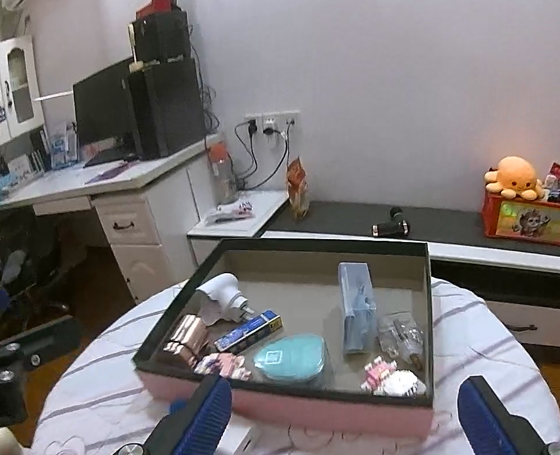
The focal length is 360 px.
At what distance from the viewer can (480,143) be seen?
115.5 centimetres

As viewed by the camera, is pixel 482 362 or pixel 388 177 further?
pixel 388 177

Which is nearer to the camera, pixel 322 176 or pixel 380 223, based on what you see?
pixel 380 223

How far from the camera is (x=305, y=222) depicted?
4.444 ft

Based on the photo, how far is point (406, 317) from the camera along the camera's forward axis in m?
0.375

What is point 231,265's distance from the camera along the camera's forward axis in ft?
1.676

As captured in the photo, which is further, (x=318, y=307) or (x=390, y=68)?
(x=390, y=68)

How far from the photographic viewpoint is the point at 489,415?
0.074 meters

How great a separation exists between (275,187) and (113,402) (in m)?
1.303

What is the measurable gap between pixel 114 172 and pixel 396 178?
111.1 centimetres

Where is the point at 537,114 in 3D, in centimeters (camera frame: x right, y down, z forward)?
(89.7, -46.1, 101.2)

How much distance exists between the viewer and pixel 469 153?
46.84 inches

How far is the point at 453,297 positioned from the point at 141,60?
1.339 meters

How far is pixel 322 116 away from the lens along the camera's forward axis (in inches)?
53.51

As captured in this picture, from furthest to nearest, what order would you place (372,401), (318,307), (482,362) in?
(318,307) → (482,362) → (372,401)

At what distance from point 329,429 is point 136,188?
1.087 meters

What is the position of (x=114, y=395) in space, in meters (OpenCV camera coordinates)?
(-0.196, 0.177, 0.341)

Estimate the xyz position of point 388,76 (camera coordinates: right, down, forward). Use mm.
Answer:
(369, -570, 1194)

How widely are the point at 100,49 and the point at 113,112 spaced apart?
19.10 inches

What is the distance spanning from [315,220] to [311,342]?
1046 mm

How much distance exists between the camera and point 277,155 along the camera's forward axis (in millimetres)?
1498

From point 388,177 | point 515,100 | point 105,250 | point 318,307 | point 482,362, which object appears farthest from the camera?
point 105,250

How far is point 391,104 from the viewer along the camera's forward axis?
123.6cm
